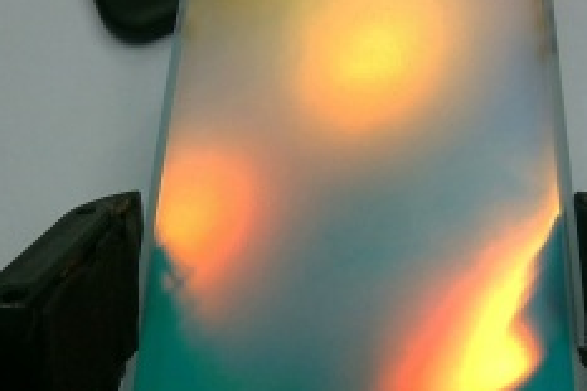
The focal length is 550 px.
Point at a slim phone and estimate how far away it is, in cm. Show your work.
Position in the image: (361, 218)
Edge pixels: (157, 206), (570, 206)
Size in pixels = 570 - 157 = 413 px
Physical size ≈ 6.6 cm
Depth = focal length · physical size / size in pixels = 550 · 6.6 / 413 = 8.8 cm
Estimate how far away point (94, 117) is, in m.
0.162
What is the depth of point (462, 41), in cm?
9.4
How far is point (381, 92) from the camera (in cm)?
9.2
